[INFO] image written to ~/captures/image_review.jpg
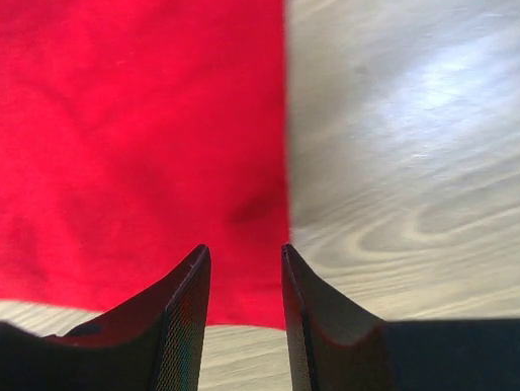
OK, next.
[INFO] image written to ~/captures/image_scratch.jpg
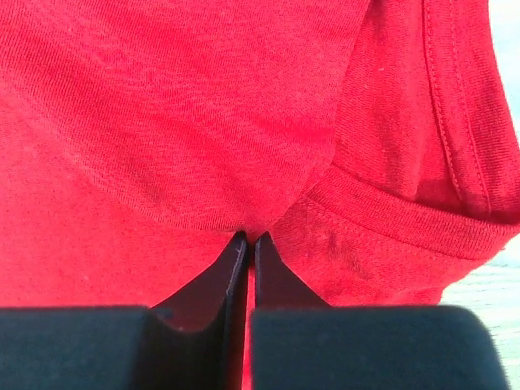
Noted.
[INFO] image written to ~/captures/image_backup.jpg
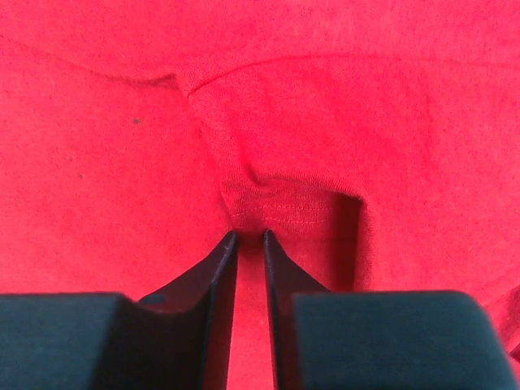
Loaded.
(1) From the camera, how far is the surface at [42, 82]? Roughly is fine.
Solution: 0.13 m
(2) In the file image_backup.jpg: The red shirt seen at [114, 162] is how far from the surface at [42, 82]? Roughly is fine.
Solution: 0.04 m
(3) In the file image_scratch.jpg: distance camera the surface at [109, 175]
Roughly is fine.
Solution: 0.13 m
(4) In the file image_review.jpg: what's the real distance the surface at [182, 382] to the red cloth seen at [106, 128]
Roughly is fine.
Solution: 0.10 m
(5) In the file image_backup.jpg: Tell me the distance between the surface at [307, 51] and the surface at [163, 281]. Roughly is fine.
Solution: 0.13 m
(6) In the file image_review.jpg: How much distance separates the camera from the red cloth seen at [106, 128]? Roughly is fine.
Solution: 0.15 m
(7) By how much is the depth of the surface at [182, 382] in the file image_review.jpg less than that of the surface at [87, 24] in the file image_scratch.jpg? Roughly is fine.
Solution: 0.02 m
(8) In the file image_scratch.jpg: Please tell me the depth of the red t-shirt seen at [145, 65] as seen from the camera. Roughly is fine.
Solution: 0.12 m
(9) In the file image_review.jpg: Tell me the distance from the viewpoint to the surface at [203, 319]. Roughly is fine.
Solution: 0.13 m
